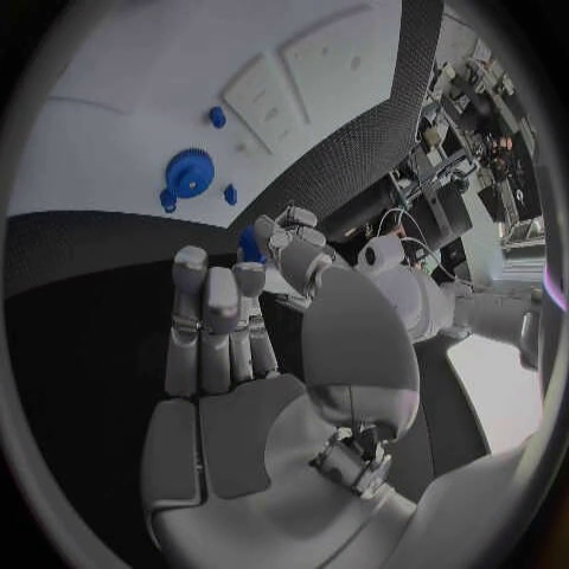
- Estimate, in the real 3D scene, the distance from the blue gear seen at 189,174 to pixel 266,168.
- 131mm.
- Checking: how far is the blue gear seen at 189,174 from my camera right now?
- 146mm.
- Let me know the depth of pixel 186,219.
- 234mm.
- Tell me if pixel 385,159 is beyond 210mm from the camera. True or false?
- True.
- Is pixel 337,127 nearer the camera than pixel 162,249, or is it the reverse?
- Pixel 337,127.
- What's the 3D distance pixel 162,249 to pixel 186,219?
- 83mm.
